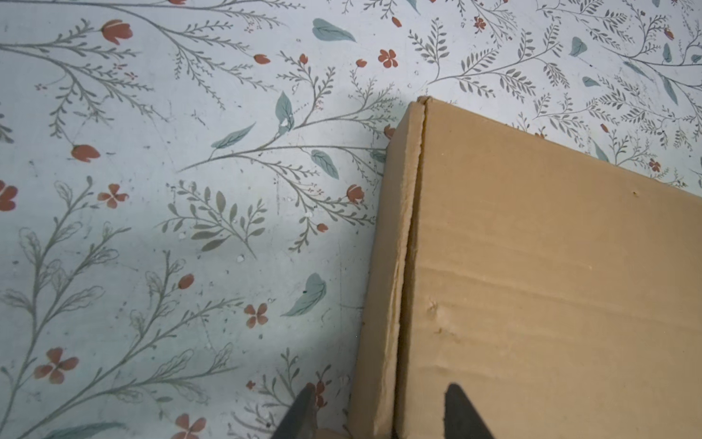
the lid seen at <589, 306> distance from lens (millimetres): 160
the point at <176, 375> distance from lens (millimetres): 160
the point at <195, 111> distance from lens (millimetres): 199
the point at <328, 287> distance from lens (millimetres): 187
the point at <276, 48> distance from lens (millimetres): 225
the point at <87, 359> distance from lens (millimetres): 155
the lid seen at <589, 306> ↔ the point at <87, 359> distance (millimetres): 247
